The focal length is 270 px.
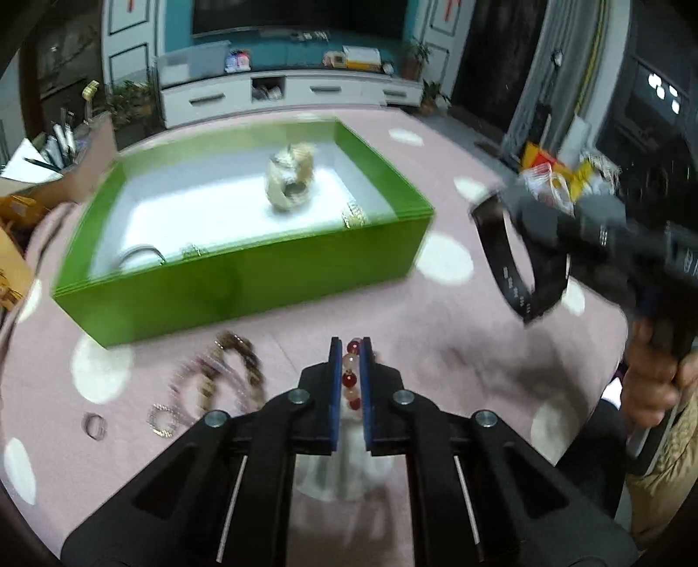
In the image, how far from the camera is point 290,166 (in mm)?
231

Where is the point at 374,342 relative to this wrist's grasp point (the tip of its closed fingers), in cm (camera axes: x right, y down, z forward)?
(1.9, 1.3, 6.1)

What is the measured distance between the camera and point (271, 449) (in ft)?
0.18

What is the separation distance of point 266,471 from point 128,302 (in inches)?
5.76

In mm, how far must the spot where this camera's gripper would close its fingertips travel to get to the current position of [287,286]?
69

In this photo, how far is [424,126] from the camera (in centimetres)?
56.4

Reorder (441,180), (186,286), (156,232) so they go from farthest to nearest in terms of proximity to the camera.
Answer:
1. (441,180)
2. (156,232)
3. (186,286)

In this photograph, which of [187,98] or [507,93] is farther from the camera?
[507,93]

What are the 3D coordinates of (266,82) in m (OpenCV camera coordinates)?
(-0.566, -1.329, 1.413)

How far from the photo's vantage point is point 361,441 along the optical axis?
0.473ft

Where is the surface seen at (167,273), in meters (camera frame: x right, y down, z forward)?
(-0.102, -0.002, 0.126)

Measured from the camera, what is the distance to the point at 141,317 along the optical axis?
14.1 centimetres

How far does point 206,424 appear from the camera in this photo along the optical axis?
0.201 feet

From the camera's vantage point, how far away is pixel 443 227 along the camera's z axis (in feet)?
0.96

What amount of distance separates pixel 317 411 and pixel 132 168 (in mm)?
328

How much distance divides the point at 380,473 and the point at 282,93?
6.622 feet

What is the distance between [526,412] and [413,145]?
0.47 metres

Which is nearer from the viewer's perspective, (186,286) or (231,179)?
(186,286)

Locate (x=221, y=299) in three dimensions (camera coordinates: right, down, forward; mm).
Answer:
(-84, 15, 161)

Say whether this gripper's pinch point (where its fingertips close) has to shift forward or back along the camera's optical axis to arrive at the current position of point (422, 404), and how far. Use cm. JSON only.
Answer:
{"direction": "back", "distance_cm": 5.8}

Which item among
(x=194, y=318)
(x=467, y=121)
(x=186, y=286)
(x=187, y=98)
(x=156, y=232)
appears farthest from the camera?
(x=467, y=121)

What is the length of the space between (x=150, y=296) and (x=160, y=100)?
5.971 ft

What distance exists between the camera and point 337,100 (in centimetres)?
167.9

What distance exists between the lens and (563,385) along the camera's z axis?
17.8 cm

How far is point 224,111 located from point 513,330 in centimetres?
190.4

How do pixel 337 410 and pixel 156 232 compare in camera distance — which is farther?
pixel 156 232

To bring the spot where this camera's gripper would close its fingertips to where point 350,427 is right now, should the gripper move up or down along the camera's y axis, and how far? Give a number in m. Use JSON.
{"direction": "down", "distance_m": 0.059}
